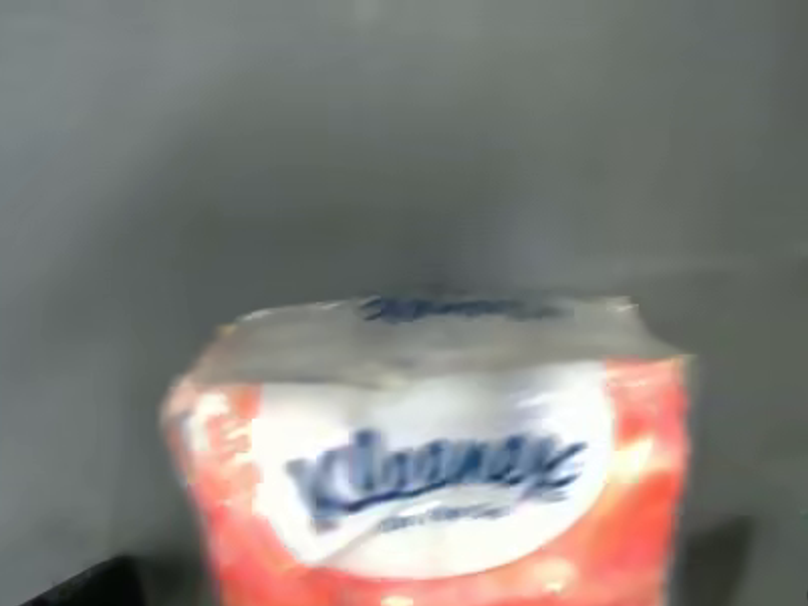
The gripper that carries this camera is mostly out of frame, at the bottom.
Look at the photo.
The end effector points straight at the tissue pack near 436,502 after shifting 0.003 metres to the left and 0.032 metres up.
